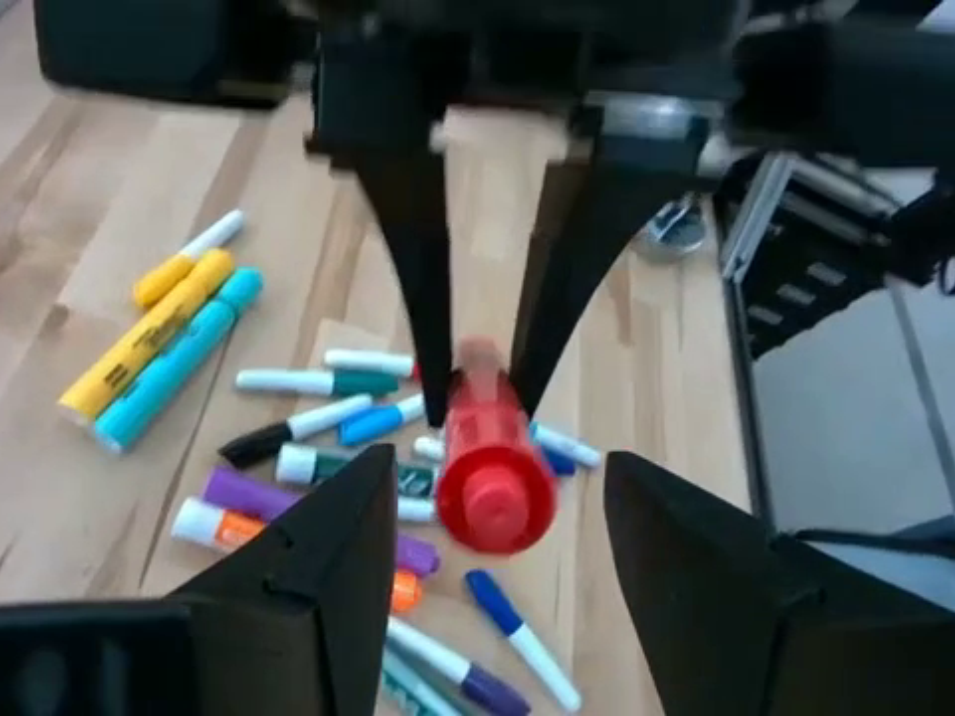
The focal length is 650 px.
Input: If columns are counted from the image's left edge, is the red marker at (496, 488)'s column number minus the yellow marker at (98, 386)'s positive or negative?
Output: positive
Input: Should the photographer's focus distance for the blue marker at (120, 426) be set nearer or farther compared with that for the red marker at (496, 488)?
Output: farther
Input: If an ultrasonic sensor beside the lens pinged both, which echo would return first: the yellow marker at (98, 386) or the red marker at (496, 488)?
Output: the red marker
Input: If you swept your gaze across the photo from one side edge to the other, which edge, right or left, should you start from to reach the yellow marker at (98, 386) as early as possible?
Output: left
Input: Suppose the robot is aiming for the purple marker at (235, 490) but is positioned above the red marker at (496, 488) by mistake. To fix this, should it move right or left?
Output: left
